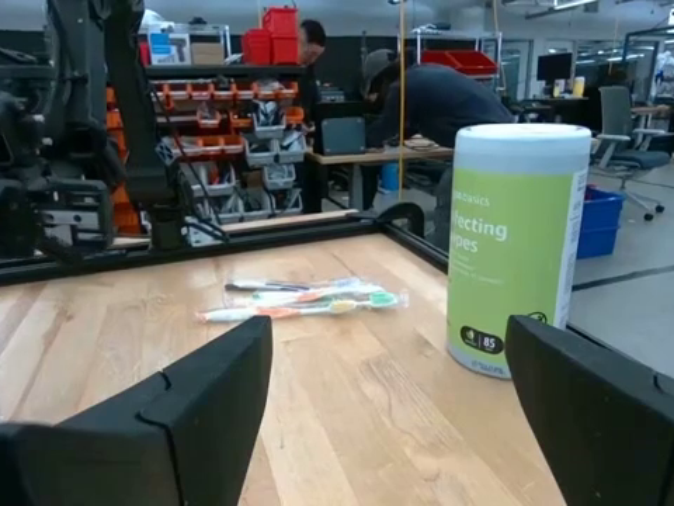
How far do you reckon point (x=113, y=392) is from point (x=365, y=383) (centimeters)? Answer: about 22.8 cm
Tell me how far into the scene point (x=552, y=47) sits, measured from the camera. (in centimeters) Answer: about 501.8 cm
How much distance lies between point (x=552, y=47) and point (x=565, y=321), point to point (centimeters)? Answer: about 563.2 cm
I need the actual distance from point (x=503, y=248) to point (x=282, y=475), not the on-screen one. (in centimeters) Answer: about 23.7 cm
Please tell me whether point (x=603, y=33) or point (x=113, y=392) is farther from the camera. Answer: point (x=603, y=33)
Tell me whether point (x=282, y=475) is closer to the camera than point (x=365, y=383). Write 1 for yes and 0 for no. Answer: 1
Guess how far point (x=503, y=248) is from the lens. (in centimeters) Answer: about 36.2 cm
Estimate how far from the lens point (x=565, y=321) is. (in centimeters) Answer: about 39.8 cm
